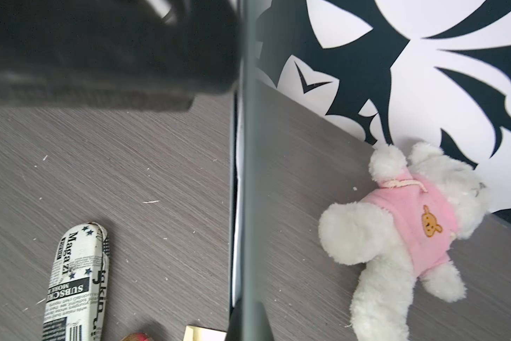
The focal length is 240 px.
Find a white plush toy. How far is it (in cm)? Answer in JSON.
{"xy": [396, 230], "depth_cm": 30.4}
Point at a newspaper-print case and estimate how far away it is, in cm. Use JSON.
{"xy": [78, 281], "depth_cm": 28.4}
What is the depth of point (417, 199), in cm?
31.8
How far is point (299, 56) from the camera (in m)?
0.457
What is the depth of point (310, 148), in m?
0.460
